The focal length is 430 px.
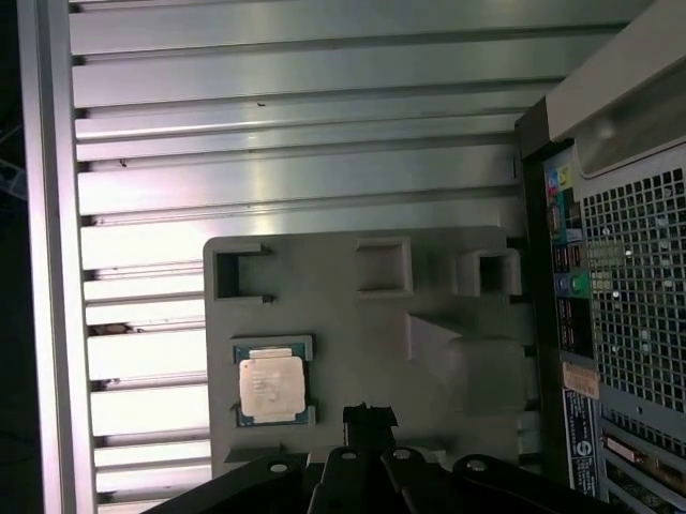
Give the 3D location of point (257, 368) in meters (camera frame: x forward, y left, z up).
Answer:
(0.283, 0.057, -0.071)

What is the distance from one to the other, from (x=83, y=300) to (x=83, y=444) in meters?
0.103

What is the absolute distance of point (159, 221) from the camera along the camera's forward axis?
1.008 feet

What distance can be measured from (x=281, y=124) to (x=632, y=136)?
219 millimetres

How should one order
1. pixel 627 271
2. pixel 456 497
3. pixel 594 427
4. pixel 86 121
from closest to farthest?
pixel 456 497
pixel 627 271
pixel 594 427
pixel 86 121

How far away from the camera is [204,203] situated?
30.7 centimetres

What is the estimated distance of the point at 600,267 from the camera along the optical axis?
242 millimetres

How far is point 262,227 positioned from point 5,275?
3.737 feet

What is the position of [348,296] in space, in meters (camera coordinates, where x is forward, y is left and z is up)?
(0.301, -0.004, -0.024)

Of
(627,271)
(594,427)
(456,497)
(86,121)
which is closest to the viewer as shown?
(456,497)

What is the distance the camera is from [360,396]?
0.299 metres

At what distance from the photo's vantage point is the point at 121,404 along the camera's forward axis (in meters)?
0.301

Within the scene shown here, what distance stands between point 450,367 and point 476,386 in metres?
0.012

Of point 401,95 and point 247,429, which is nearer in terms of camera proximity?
point 247,429

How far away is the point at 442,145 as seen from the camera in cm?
31.4

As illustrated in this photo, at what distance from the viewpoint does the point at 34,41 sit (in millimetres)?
306

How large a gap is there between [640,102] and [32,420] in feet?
4.544

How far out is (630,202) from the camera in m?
0.214

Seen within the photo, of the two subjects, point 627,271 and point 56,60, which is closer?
point 627,271

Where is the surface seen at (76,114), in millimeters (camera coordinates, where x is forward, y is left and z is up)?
(310, 197, 110)

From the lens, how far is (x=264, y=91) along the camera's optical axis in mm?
311

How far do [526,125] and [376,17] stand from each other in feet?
0.453
